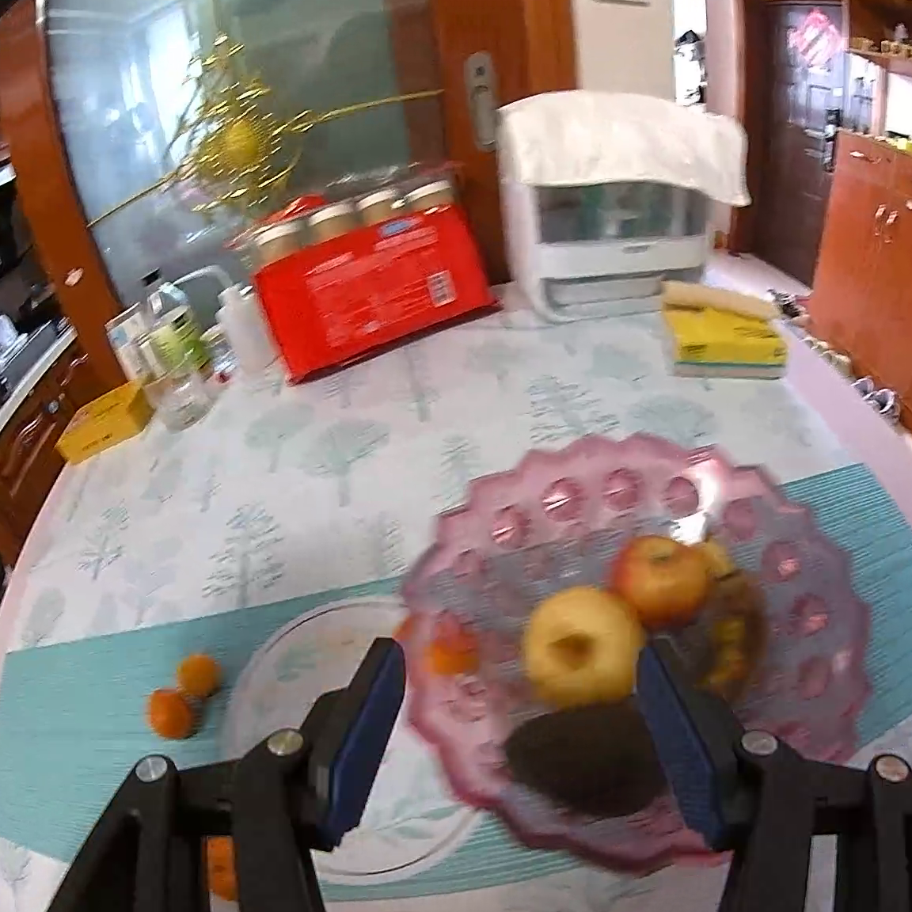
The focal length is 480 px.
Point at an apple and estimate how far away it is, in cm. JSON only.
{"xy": [582, 638], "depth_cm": 24.9}
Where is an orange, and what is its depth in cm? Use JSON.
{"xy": [169, 713], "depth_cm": 25.6}
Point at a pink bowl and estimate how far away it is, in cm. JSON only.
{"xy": [542, 527], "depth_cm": 33.2}
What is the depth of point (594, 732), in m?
0.200
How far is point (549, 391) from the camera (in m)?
0.493
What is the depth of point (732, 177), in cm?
44.0
